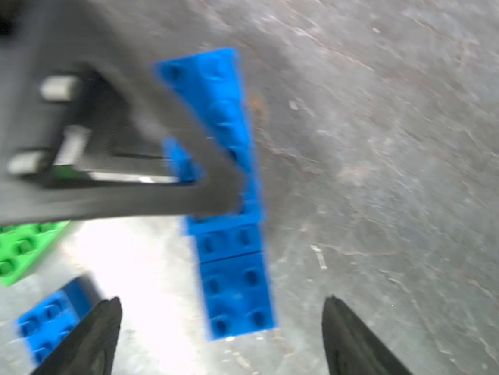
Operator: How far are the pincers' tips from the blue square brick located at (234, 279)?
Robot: Distance from the fingertips to the blue square brick located at (234, 279): 1 in.
